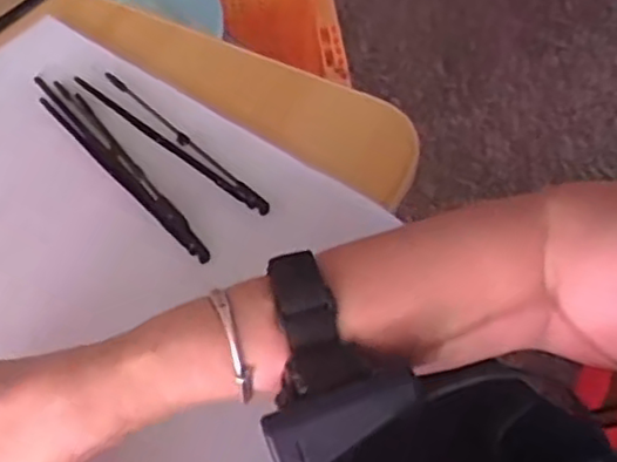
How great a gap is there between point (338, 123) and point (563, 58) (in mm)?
1188

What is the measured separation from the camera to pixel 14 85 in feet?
1.84

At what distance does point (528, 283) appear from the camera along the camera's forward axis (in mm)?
366

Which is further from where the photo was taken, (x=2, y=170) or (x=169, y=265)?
(x=2, y=170)

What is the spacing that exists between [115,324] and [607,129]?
4.064 ft

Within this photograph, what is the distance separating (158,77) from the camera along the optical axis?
0.56 m

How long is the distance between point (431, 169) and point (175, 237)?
3.352 feet

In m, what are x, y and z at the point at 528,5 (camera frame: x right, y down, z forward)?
(0.492, -0.504, 1.685)

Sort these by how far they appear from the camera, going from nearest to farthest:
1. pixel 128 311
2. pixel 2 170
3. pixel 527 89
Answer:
1. pixel 128 311
2. pixel 2 170
3. pixel 527 89

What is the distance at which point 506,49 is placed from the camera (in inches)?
63.34

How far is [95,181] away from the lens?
50.8 centimetres

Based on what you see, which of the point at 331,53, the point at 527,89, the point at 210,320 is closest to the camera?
the point at 210,320

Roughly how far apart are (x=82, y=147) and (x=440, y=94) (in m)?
1.14

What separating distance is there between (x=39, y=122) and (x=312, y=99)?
0.20 m

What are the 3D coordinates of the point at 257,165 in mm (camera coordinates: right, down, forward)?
(-34, -43, 508)

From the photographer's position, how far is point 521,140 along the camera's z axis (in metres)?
1.47

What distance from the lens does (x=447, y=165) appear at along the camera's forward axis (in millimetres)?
1454

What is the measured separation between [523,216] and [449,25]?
1.35 m

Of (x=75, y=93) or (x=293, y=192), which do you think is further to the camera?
(x=75, y=93)

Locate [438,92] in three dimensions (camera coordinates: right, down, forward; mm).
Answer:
(267, -286, 1564)

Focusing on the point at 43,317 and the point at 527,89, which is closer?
the point at 43,317

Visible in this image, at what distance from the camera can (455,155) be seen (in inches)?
57.69

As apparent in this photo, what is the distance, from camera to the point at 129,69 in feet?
1.84
